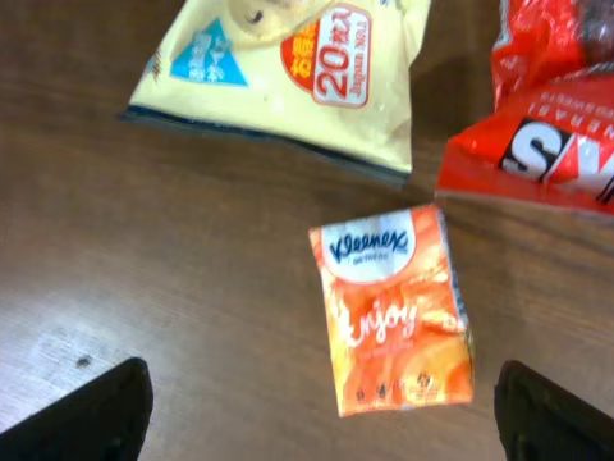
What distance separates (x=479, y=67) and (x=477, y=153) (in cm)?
6.5

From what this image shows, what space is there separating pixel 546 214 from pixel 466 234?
0.108ft

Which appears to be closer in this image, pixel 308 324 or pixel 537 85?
pixel 537 85

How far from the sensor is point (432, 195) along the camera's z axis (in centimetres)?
18.1

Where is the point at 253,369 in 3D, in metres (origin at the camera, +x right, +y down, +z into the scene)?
(-0.025, 0.066, 0.199)

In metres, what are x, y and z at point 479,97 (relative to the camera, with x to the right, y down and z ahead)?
(0.075, -0.058, 0.178)

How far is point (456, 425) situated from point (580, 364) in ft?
0.181

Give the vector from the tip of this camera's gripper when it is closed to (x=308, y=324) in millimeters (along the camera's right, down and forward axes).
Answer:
(-2, 9, 98)

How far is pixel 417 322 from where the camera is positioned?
0.505 ft

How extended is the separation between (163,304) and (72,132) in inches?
4.54

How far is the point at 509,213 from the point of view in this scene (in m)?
0.171

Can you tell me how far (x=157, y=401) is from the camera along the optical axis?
21.2 centimetres

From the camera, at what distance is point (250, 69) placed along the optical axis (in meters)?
0.156

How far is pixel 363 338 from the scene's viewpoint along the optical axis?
0.510 ft

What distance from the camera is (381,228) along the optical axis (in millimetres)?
158

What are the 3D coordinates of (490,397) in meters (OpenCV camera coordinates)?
(0.076, 0.069, 0.168)

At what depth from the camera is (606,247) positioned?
0.160 meters

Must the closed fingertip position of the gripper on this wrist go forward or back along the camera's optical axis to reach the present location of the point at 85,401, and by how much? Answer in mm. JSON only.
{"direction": "back", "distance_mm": 22}

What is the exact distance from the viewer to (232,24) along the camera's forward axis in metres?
0.155

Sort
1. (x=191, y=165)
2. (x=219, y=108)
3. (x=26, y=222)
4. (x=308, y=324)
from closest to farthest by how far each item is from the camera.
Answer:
(x=219, y=108)
(x=308, y=324)
(x=191, y=165)
(x=26, y=222)

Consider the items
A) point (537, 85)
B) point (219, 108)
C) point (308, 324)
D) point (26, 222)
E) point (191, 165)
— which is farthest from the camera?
point (26, 222)

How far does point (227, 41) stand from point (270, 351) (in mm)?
135

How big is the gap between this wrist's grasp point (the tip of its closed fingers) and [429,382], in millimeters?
70

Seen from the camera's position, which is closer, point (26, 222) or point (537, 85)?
point (537, 85)

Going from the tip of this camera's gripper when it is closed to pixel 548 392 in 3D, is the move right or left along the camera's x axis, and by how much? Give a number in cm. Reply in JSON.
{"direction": "right", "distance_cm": 4.1}

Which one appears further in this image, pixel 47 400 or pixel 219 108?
pixel 47 400

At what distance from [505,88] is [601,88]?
0.143 feet
